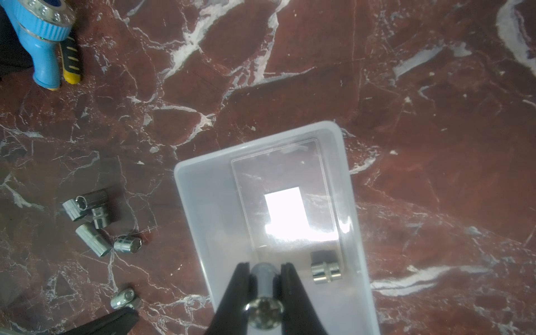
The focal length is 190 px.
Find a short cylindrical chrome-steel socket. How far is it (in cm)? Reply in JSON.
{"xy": [97, 243], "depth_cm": 24.9}
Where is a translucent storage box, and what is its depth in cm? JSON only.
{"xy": [267, 194], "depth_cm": 19.1}
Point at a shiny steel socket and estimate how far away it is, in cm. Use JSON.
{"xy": [127, 243], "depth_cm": 23.1}
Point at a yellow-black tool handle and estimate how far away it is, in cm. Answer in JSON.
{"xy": [67, 45], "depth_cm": 20.9}
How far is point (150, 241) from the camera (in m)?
0.24
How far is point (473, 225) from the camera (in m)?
0.15
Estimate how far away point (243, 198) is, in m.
0.20
